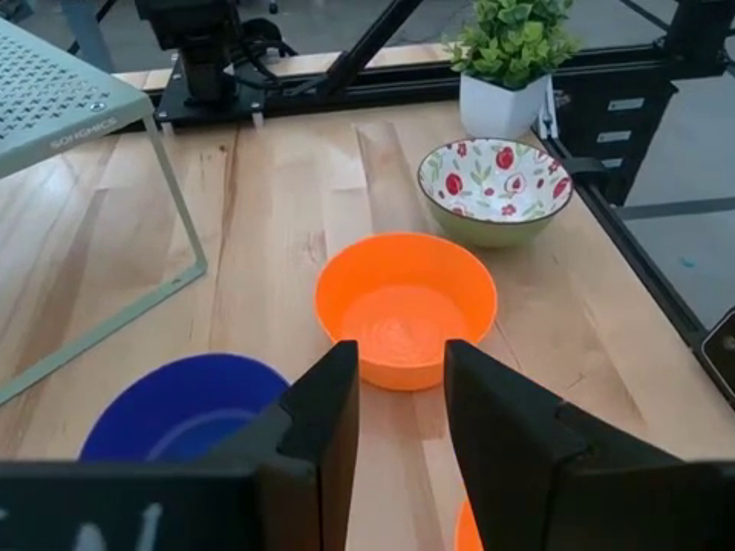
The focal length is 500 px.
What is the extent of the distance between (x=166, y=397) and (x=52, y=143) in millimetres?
159

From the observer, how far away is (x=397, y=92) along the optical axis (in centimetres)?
59.6

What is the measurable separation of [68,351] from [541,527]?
37.7 centimetres

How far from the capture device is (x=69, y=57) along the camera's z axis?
35.1cm

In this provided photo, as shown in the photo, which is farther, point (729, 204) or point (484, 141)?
point (729, 204)

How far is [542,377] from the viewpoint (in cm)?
32.7

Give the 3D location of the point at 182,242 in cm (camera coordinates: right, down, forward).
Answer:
(-16.4, -2.9, 43.8)

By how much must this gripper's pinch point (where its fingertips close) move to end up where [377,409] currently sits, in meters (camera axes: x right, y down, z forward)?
(-0.002, 0.065, 0.204)

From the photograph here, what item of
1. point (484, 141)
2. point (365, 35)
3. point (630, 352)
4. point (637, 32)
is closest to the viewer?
point (630, 352)

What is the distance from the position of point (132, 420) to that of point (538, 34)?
0.433 m

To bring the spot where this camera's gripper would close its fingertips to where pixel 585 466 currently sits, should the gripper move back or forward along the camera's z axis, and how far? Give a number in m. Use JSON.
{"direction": "back", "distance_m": 0.054}

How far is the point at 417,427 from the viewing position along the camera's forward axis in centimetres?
30.4

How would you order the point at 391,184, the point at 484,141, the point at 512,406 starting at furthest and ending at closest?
the point at 391,184 > the point at 484,141 > the point at 512,406

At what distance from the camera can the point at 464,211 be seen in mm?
440

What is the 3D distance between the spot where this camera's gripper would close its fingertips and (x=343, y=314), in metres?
0.253

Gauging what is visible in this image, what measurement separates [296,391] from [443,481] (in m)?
0.230

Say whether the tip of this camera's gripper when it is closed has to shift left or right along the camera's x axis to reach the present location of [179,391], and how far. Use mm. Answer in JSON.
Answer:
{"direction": "left", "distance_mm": 121}

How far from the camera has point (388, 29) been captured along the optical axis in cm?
54.8

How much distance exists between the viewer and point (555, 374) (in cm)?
32.8

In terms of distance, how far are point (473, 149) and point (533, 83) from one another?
0.110 meters

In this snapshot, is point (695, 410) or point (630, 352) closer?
point (695, 410)

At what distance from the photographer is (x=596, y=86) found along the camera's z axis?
0.612 m

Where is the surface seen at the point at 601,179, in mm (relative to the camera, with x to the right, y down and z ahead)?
(224, -92, 480)

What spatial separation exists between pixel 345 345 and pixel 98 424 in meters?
0.219

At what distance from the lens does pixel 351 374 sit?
0.088m

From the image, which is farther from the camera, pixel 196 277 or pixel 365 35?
pixel 365 35

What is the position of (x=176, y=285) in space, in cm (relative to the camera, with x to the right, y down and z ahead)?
(-15.4, 0.8, 39.6)
